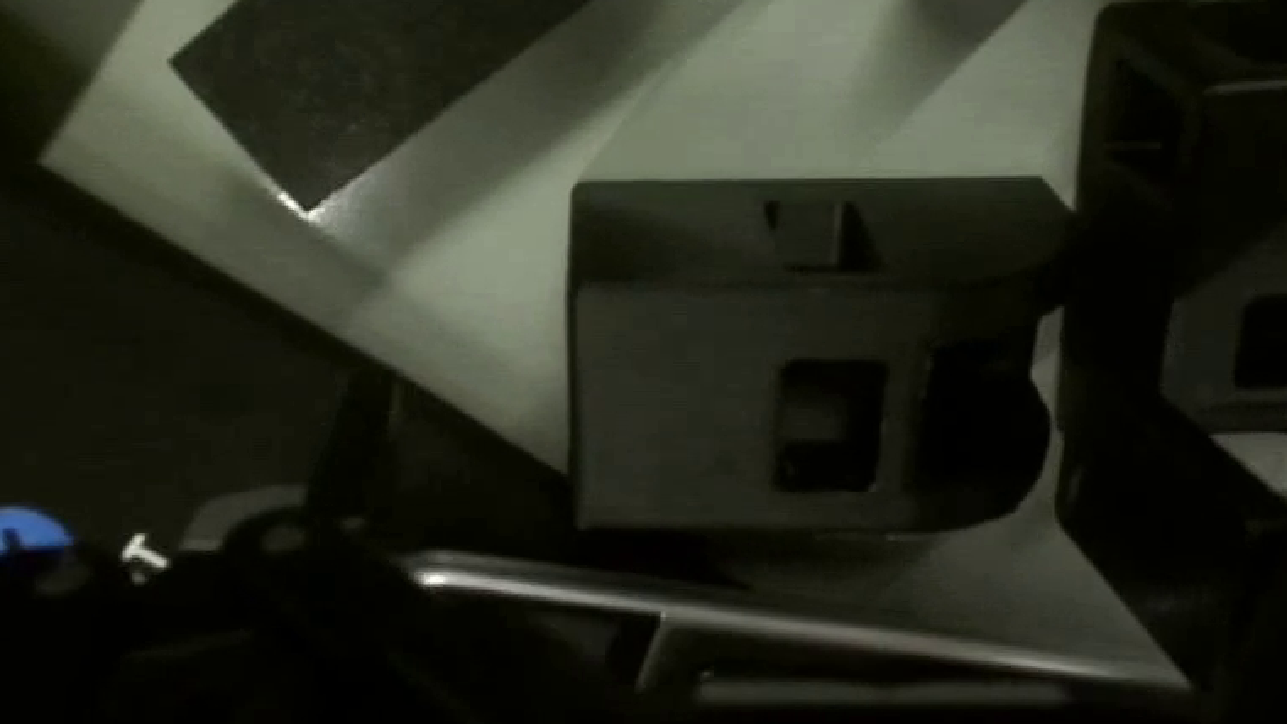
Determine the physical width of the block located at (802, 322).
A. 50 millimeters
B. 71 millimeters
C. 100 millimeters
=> B. 71 millimeters
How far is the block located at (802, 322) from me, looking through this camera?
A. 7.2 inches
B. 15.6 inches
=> A. 7.2 inches
